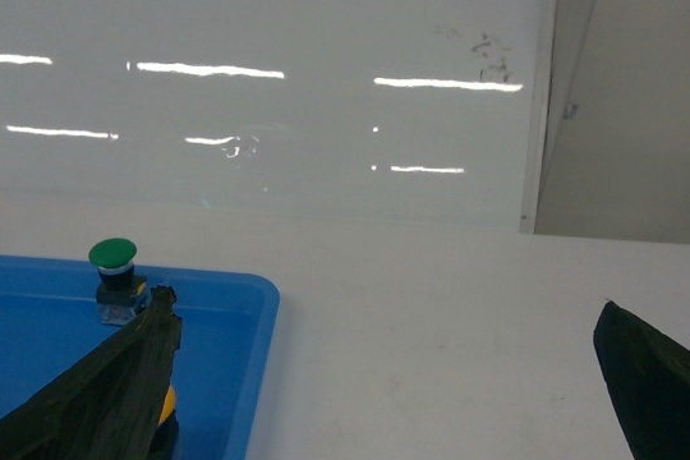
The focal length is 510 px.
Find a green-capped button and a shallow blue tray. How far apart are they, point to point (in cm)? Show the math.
Green-capped button: pixel (111, 252), depth ≈ 42.8 cm
Shallow blue tray: pixel (9, 320), depth ≈ 45.9 cm
Difference in the image plane ≈ 12.5 cm
Depth difference = 45.9 - 42.8 = 3.1 cm
Total distance = sqrt(difference in the image plane^2 + depth difference^2) = sqrt(12.5^2 + 3.1^2) = 12.9 cm
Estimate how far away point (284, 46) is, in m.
0.64
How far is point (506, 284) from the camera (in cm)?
55.0
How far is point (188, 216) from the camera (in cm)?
63.4
